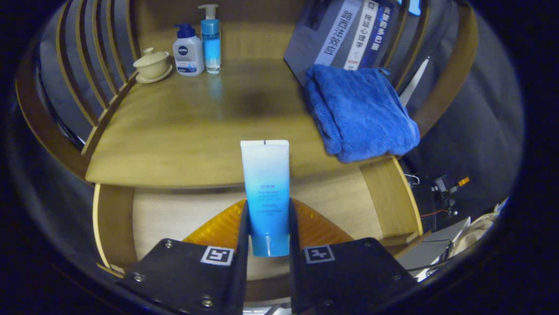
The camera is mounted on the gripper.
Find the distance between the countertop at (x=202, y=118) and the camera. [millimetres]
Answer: 260mm or so.
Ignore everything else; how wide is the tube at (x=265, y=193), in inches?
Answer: roughly 1.3in
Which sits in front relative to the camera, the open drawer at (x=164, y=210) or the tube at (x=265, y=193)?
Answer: The tube is closest.
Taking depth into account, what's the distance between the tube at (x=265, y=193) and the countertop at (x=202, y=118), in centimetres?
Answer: Around 18.7cm.
